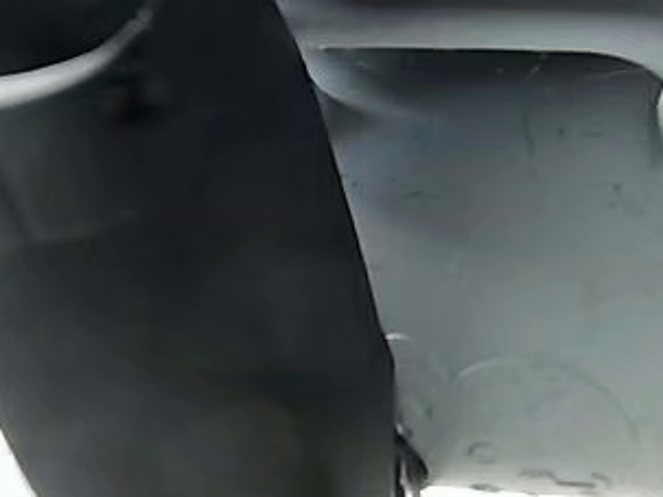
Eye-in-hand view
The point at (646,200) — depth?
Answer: Approximately 0.079 m.
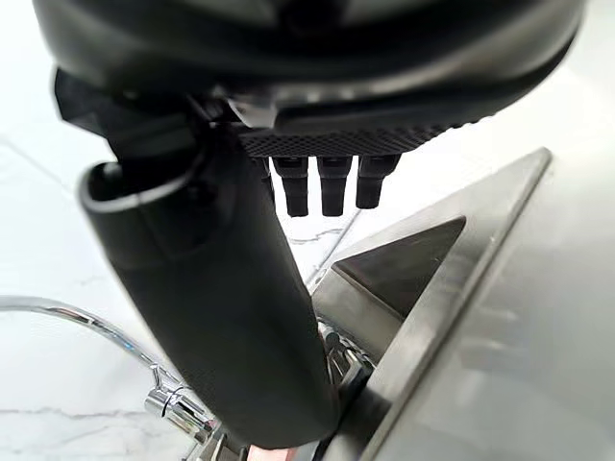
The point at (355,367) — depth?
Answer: Approximately 0.099 m.
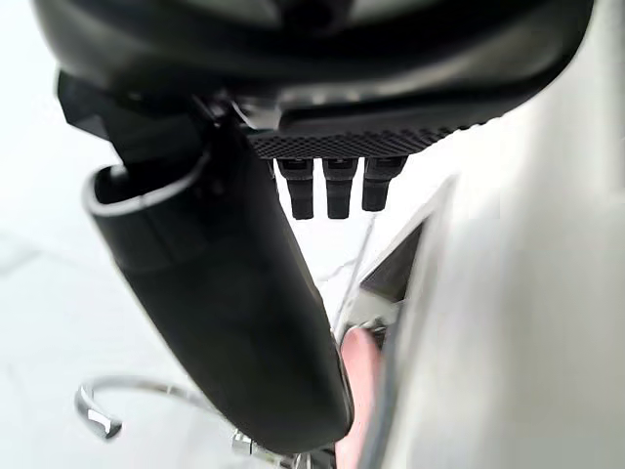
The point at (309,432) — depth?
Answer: Approximately 0.078 m.
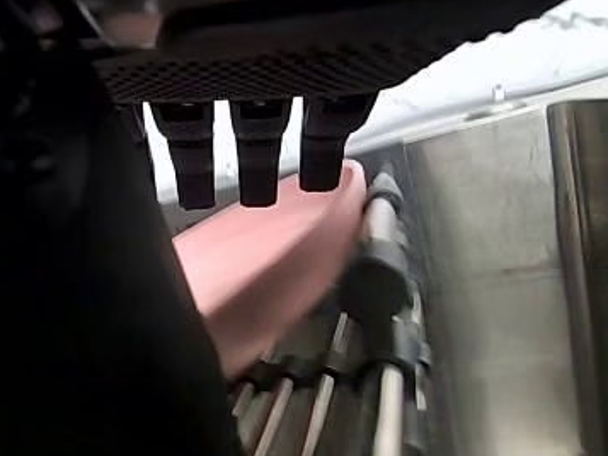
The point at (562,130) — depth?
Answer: Approximately 0.230 m.
